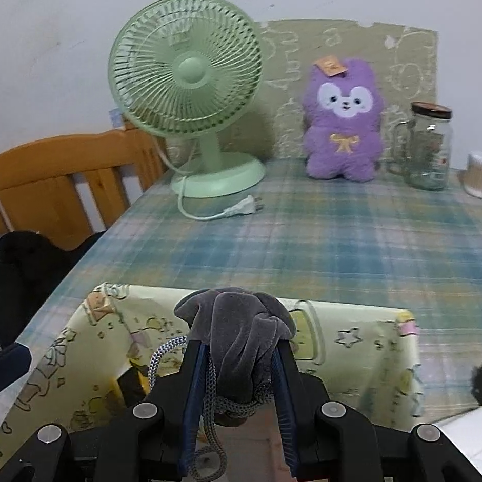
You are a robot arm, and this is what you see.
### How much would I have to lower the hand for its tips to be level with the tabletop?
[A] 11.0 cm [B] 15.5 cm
A

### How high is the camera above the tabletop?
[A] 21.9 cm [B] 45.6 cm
A

